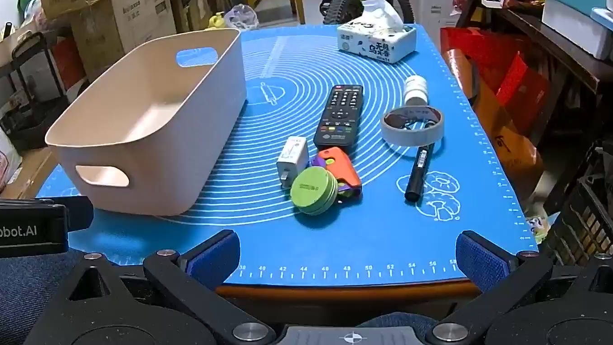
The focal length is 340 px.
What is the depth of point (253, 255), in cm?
30.5
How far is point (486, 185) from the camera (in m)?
0.37
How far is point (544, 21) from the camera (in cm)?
82.0
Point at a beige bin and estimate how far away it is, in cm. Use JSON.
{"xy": [139, 142], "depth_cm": 25.9}
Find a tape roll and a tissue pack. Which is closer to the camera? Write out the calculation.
Tape roll: at (398, 132), depth ≈ 40.2 cm
Tissue pack: at (383, 44), depth ≈ 59.5 cm
Depths: 40.2 < 59.5
Closer to the camera: tape roll
